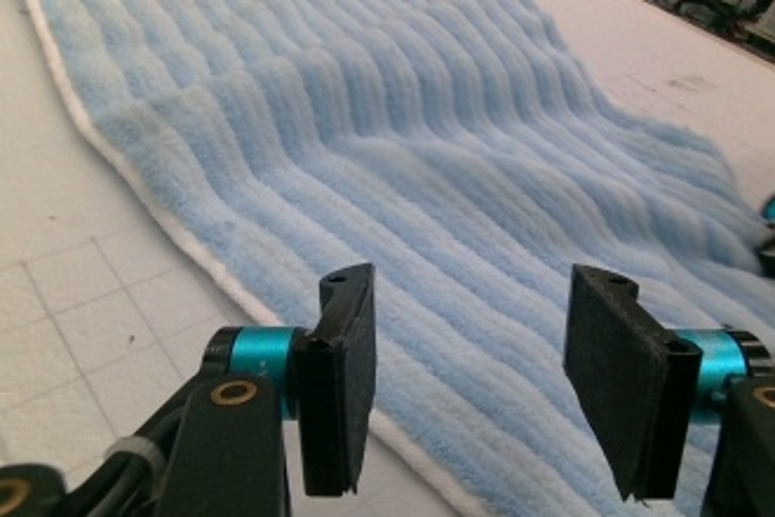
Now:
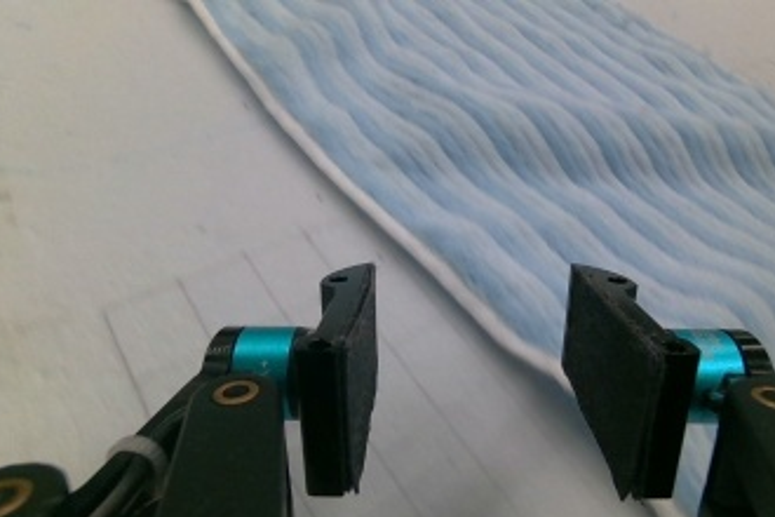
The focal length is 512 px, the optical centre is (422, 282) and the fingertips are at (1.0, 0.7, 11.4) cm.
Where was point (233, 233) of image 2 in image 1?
[83, 221]
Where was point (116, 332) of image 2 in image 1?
out of view
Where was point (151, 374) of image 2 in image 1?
out of view
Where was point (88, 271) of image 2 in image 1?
out of view
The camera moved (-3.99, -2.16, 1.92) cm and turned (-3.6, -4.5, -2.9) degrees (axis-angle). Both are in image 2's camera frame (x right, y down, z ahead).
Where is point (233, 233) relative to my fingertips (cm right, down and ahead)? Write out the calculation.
In image 1: (83, 221)
Lens distortion: small
Without the rotation = (83, 221) rotated by (3.6, 4.5, 2.9) degrees = (139, 176)
Shift in x = 139 - 233 = -94 px
Pixels from centre = 139 - 422 = -283 px
Depth = (focal length * move right - pixels from centre * move ahead) / shift = (512 * (-3.99) - (-283) * 1.92) / (-94) = (-2042.88 - (-543.36)) / (-94) = -1499.52 / (-94) = 16.0 cm
Right of the camera = (x - centre x) * depth / focal length = (233 - 422) * 16.0 / 512 = -5.9 cm
Down from the camera = (y - centre y) * depth / focal length = (233 - 282) * 16.0 / 512 = -1.5 cm
Offset = (right, down, depth) - fingertips = (-5.9, -1.5, 16.0) - (1.0, 0.7, 11.4) = (-6.9, -2.2, 4.6) cm
Between the fingers? no
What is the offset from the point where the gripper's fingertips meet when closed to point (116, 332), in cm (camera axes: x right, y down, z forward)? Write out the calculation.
In image 1: out of view, so can't triangulate
Estimated depth: about 13.0 cm
Right of the camera = (x - centre x) * depth / focal length = (116 - 422) * 13.0 / 512 = -7.8 cm
Down from the camera = (y - centre y) * depth / focal length = (332 - 282) * 13.0 / 512 = 1.3 cm
Offset = (right, down, depth) - fingertips = (-7.8, 1.3, 13.0) - (1.0, 0.7, 11.4) = (-8.8, 0.6, 1.6) cm
Between the fingers? no
